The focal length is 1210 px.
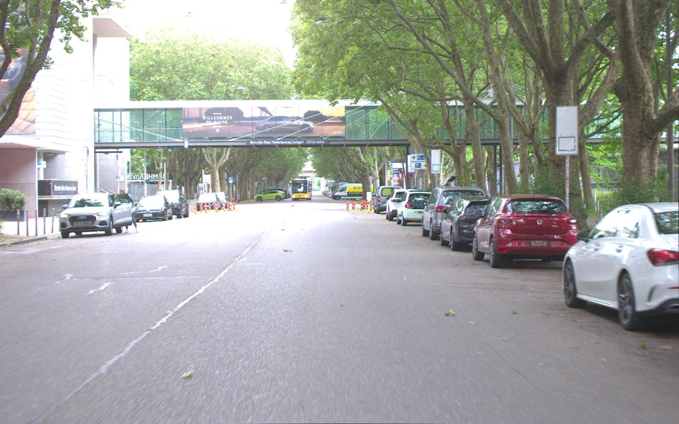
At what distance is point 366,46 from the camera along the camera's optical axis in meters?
49.7

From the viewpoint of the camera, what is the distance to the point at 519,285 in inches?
805

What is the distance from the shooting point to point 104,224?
43.7m

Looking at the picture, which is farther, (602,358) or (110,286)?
(110,286)

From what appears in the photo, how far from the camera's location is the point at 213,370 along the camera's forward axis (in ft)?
33.8

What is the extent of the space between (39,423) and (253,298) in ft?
30.7

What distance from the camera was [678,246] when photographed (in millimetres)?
12950

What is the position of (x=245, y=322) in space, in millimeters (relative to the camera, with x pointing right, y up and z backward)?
(-1074, -1324, -14135)

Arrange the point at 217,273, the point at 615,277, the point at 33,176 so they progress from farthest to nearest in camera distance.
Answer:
the point at 33,176, the point at 217,273, the point at 615,277

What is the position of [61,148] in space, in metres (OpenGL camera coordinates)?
(-17.23, 3.71, -75.73)

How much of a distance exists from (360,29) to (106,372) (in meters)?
48.1

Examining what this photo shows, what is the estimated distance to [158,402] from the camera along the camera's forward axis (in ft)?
28.8

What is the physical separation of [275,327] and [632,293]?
13.3 feet

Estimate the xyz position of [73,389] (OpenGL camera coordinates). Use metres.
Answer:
(-2.03, -1.39, -9.34)

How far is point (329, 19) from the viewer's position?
5328 centimetres

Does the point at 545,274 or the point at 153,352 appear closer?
the point at 153,352

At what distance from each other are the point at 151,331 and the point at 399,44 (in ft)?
144

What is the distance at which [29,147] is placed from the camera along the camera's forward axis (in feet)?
245

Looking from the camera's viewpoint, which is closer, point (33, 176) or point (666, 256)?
point (666, 256)

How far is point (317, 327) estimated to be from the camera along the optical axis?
13743mm

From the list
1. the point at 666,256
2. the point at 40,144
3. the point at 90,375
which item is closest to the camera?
the point at 90,375

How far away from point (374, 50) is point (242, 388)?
136 feet

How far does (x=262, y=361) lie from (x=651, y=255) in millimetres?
4749
